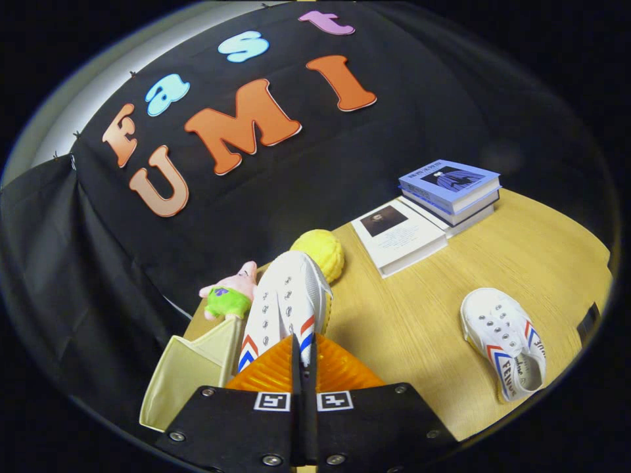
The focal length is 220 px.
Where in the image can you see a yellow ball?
(321, 253)

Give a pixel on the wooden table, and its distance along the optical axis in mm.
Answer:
(417,316), 298 mm

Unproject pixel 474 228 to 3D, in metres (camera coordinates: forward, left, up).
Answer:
(0.387, -0.357, 0.026)

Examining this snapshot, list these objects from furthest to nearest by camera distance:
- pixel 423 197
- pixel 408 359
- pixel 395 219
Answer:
pixel 395 219, pixel 423 197, pixel 408 359

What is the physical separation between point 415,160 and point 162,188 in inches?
39.82

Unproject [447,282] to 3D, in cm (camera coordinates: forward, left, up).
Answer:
(32.1, -23.5, -8.9)

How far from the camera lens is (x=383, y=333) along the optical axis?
0.30 metres

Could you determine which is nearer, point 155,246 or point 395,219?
point 395,219

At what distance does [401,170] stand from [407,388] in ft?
2.69

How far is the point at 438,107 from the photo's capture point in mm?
596

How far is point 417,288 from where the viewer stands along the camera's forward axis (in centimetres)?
35.0

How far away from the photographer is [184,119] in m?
0.59

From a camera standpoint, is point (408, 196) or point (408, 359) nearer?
point (408, 359)

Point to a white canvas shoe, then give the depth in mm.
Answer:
[290,296], 164 mm

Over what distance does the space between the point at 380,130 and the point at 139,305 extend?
133.4 centimetres

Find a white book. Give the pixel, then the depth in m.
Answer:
(400,237), 0.452 m

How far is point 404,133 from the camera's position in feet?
2.21

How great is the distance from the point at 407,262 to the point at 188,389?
499 millimetres

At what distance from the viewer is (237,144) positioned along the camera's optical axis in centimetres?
66.2

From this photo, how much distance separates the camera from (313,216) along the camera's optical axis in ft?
2.64

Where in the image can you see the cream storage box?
(186,376)

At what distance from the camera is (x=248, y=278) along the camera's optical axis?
574 mm
